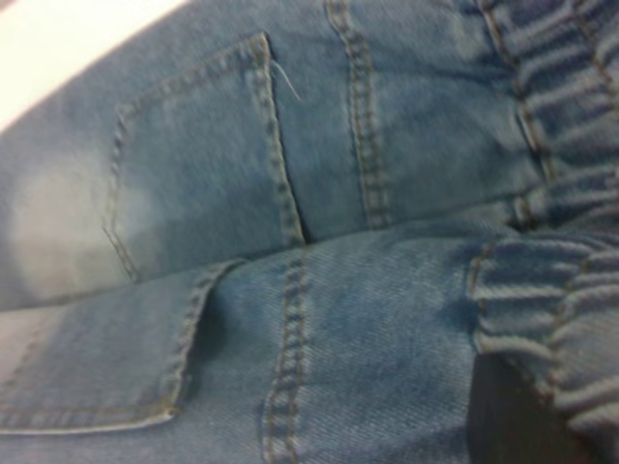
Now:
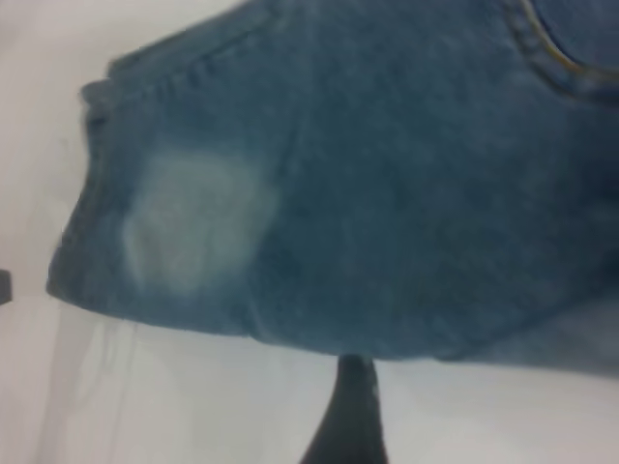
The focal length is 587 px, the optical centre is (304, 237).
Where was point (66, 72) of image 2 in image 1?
out of view
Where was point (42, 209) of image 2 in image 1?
out of view
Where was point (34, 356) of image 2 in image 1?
out of view
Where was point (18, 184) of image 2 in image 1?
out of view
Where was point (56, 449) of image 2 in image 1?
out of view
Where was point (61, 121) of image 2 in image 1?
out of view
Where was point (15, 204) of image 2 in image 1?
out of view
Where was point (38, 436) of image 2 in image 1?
out of view
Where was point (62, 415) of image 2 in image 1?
out of view
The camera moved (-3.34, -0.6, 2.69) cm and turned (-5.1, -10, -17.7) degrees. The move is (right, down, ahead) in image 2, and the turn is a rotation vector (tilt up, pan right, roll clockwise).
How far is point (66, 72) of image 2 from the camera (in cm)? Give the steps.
Same point in image 1: out of view, so can't triangulate
Depth by eye ≈ 56.5 cm
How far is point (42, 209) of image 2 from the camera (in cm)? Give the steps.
Same point in image 1: out of view, so can't triangulate
Depth by eye ≈ 58.0 cm
